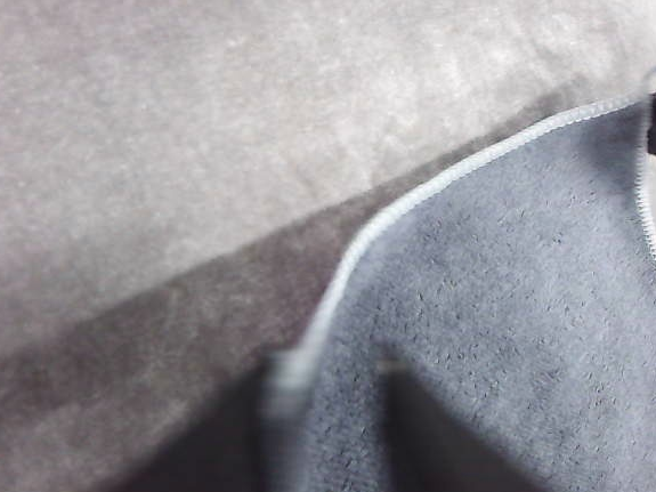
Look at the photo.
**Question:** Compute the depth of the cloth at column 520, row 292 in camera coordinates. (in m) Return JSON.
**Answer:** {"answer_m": 0.200}

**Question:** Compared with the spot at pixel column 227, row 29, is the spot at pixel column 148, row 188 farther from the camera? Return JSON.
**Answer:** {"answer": false}

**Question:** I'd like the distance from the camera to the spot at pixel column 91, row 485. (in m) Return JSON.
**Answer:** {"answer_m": 0.112}

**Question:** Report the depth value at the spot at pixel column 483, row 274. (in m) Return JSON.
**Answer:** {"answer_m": 0.189}

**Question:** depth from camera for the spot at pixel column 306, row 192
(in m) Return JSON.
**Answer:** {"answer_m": 0.157}

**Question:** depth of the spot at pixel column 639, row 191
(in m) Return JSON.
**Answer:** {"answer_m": 0.269}

